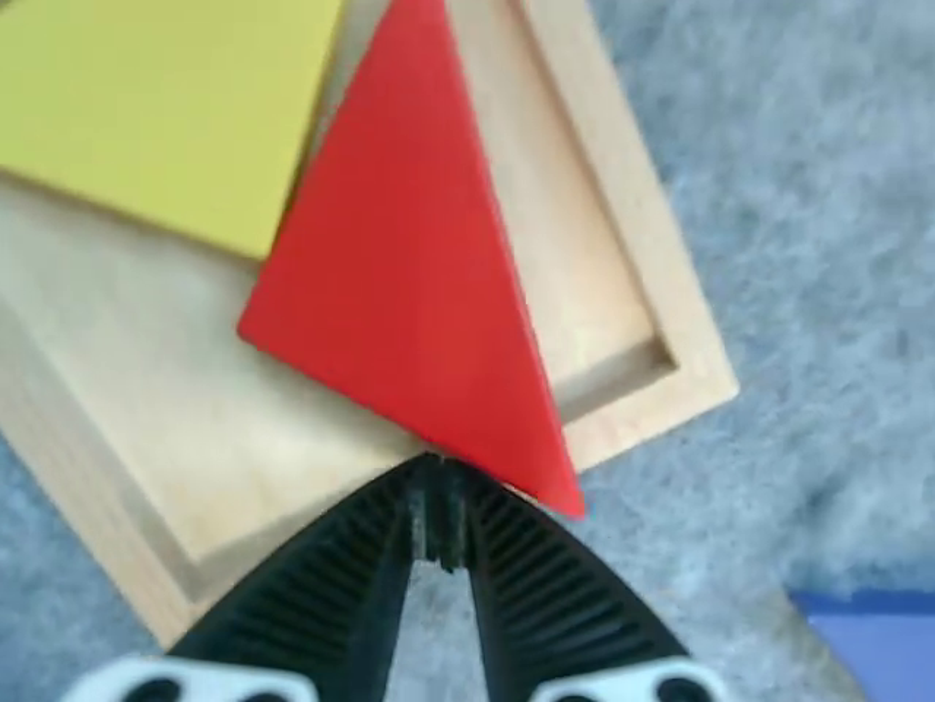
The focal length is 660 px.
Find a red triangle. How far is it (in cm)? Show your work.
Position in the image: (387, 293)
Endpoints: (240, 326), (510, 251)
Apparent size = sqrt((510 - 240)**2 + (326 - 251)**2) = 280 px
Physical size ~ 4.8 cm
Distance from the camera = focal length * physical size / apparent size = 660 * 4.8 / 280 = 11.3 cm
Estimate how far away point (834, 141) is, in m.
0.118
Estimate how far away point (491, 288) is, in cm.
10.6
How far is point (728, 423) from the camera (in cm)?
13.0
